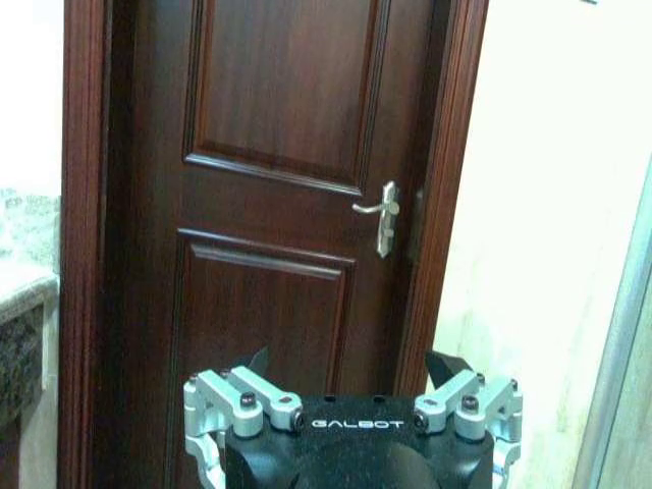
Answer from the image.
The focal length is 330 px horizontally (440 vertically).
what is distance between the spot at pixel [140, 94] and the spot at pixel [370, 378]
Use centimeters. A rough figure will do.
82 cm
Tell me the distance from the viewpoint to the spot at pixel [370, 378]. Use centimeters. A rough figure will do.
98 cm
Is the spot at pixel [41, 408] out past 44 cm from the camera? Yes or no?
yes
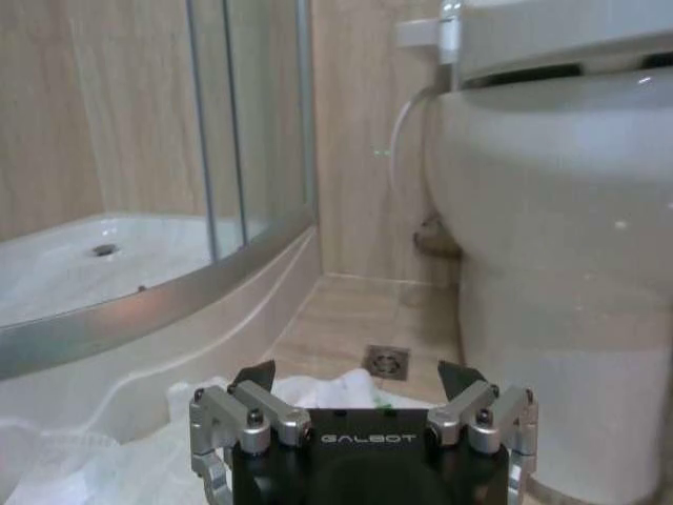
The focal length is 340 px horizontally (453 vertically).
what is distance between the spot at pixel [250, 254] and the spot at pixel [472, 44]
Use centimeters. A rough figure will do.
54 cm
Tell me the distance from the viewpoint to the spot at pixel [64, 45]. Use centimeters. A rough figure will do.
119 cm
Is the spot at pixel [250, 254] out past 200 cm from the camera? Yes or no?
no
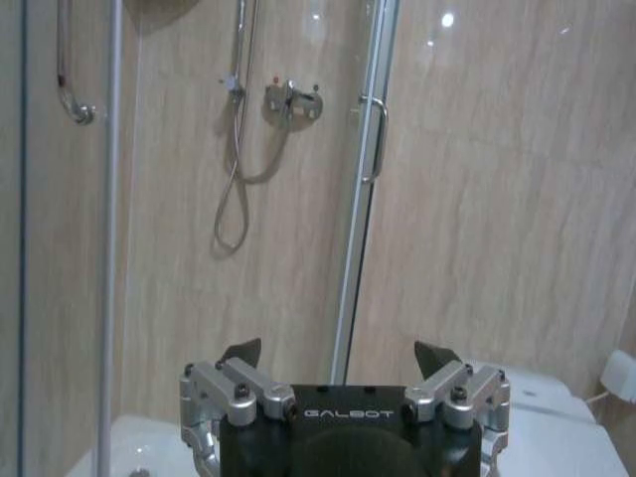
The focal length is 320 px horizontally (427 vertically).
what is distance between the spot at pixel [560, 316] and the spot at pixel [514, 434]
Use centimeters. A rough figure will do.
59 cm
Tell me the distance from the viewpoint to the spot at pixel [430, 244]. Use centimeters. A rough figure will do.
130 cm
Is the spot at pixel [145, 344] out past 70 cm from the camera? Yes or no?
yes
